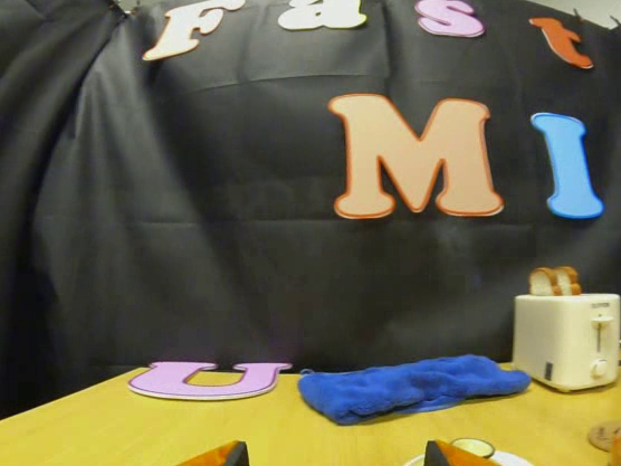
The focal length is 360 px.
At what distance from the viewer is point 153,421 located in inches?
15.12

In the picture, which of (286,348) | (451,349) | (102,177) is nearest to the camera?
(451,349)

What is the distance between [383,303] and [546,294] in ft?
1.152

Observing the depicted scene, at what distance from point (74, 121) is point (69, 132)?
45mm

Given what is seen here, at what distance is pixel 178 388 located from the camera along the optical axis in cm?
54.2

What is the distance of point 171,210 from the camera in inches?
33.29

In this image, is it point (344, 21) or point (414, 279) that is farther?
point (344, 21)

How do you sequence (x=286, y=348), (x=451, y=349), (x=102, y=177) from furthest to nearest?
(x=102, y=177) → (x=286, y=348) → (x=451, y=349)

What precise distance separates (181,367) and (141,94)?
0.872 metres

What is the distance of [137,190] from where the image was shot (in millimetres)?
855

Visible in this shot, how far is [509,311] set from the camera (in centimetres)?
69.2

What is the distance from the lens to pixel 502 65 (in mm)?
788

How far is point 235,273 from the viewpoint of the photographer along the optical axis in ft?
2.657

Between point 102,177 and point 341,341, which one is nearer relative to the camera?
point 341,341

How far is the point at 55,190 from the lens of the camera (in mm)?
777

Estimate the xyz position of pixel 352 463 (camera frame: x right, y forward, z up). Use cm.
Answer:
(3.8, 28.2, -25.6)

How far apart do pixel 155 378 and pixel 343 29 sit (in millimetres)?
1073

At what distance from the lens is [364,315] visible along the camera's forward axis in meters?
0.762

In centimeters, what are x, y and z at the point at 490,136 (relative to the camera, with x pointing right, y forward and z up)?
(42.1, 75.6, 27.9)

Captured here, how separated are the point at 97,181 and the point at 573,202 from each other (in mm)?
1216

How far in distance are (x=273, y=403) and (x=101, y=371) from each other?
1.701 feet

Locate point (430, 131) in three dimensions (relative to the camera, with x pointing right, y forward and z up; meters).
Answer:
(0.265, 0.756, 0.272)

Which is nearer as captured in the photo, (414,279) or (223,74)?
(414,279)
